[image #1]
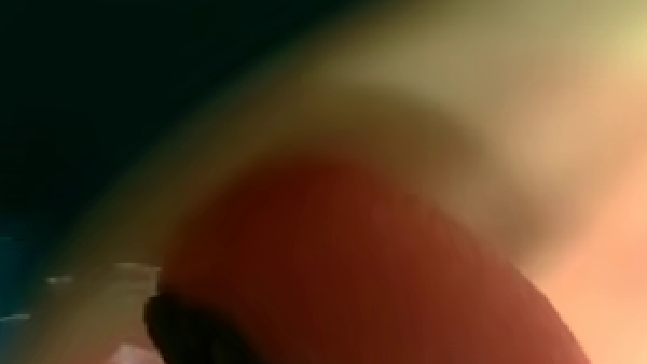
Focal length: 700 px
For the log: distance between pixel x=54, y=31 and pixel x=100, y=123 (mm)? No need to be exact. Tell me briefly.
Taking depth into account, pixel x=54, y=31 and pixel x=100, y=123 are 10 mm apart.
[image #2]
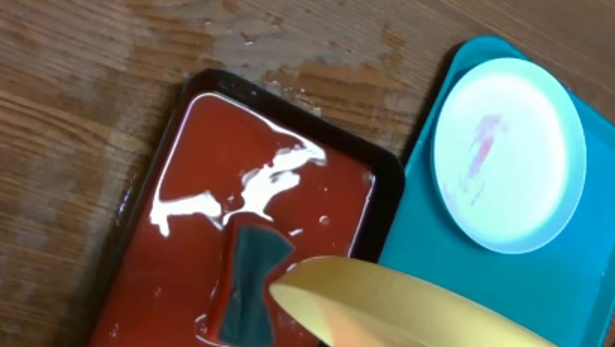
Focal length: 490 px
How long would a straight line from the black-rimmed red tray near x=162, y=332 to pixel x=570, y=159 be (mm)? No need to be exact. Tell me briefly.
Between the black-rimmed red tray near x=162, y=332 and pixel x=570, y=159, the distance is 422 mm.
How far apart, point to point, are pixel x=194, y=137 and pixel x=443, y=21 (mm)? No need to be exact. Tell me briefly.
Between pixel x=194, y=137 and pixel x=443, y=21, the distance is 258 mm.
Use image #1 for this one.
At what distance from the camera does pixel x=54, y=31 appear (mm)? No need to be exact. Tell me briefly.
Relative to the camera, pixel x=54, y=31 sits at a depth of 72 mm.
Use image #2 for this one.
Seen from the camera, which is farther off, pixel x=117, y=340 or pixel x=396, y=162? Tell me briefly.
From the camera's viewpoint, the farther of pixel x=117, y=340 and pixel x=396, y=162 is pixel x=396, y=162.
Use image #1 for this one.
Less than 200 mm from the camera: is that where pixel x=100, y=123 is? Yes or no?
Yes.
